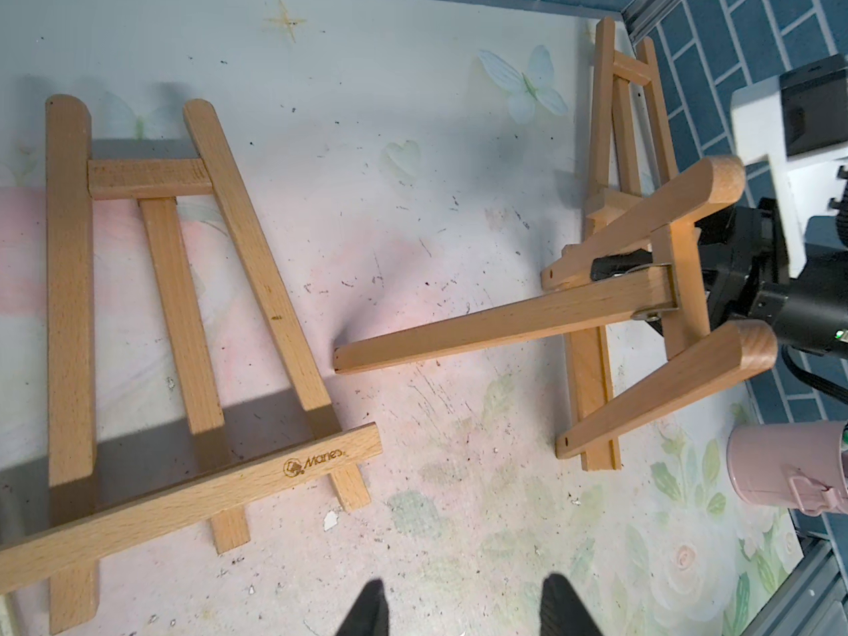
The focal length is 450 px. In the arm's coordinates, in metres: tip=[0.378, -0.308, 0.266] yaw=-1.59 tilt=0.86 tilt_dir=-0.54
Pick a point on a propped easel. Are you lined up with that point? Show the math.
Propped easel: pixel (59, 554)
Going straight down, the gripper lands at: (282, 492)
Error right in the picture ≈ -0.108 m
Error up in the picture ≈ -0.020 m
Picture right, in the arm's axes = (cos(yaw), sin(yaw)) = (cos(-1.59), sin(-1.59)) = (-0.019, -1.000)
Picture up, in the arm's axes = (-sin(yaw), cos(yaw)) = (1.000, -0.019)
Move = error right · picture right + error up · picture up = -0.108 · (-0.019, -1.000) + (-0.020) · (1.000, -0.019) = (-0.018, 0.108) m
Target = tip + move = (0.378, -0.308) + (-0.018, 0.108) = (0.360, -0.200) m
Distance to move = √((-0.018)² + 0.108²) = 0.109 m
Lined up (within 0.02 m)? 0.109 ≥ 0.02, so no
